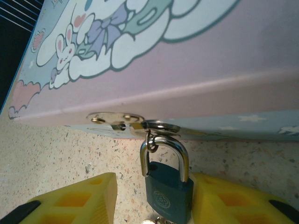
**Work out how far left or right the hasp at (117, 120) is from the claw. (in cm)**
left by 1.2cm

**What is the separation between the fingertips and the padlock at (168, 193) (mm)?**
approx. 14mm

